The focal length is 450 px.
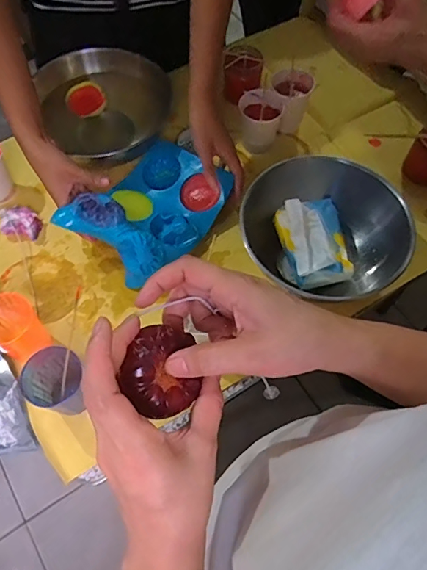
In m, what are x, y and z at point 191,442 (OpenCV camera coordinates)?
(-0.014, 0.101, 0.292)

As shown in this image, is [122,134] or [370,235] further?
[122,134]

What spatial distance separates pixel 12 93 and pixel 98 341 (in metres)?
0.480

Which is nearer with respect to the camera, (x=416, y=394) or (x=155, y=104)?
(x=416, y=394)

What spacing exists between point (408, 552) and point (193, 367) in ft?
0.502

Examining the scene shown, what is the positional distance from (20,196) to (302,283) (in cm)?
47.4

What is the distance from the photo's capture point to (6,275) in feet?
2.239

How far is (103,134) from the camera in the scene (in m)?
0.798

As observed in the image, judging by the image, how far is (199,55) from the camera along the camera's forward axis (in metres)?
0.632

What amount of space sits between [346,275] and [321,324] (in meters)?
0.362

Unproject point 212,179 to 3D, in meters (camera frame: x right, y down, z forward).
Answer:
(-0.002, -0.155, 0.668)

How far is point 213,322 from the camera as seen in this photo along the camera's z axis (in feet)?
1.144

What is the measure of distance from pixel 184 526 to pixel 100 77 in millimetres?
704

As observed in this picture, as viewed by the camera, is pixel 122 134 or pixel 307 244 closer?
pixel 307 244

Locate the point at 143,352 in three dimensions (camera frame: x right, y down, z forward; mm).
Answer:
(-46, 44, 300)

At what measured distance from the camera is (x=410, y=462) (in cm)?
22.8

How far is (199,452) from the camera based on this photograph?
291 mm

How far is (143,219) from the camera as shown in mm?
695

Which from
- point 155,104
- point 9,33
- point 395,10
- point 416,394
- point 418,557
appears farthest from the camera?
point 155,104

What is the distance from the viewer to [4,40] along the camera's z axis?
59.5 cm

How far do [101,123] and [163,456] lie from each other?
2.189 feet

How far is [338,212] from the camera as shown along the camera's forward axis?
0.685m

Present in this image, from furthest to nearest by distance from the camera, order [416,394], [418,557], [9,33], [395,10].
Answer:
[9,33], [395,10], [416,394], [418,557]
